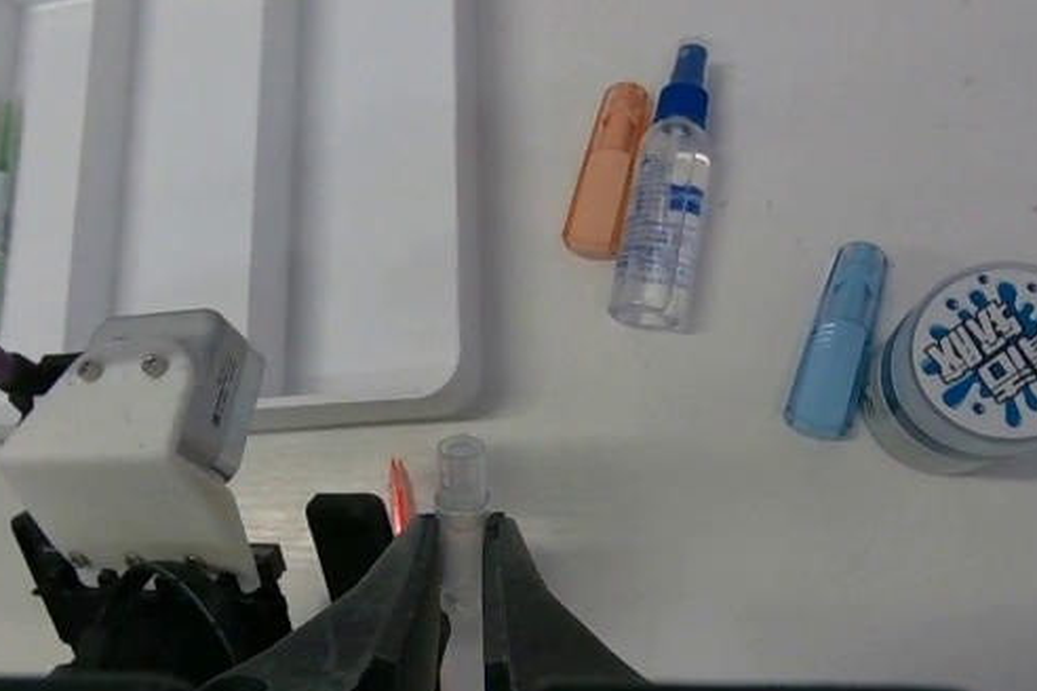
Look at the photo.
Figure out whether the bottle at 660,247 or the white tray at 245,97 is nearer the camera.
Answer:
The bottle, it seems.
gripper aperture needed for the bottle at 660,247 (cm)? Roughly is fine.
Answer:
Roughly 3 centimetres.
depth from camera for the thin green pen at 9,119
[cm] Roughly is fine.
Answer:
It's about 47 centimetres away.
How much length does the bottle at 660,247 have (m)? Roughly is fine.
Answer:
It comes to about 0.13 metres.
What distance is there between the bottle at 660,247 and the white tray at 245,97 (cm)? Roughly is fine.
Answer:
That's roughly 24 centimetres.
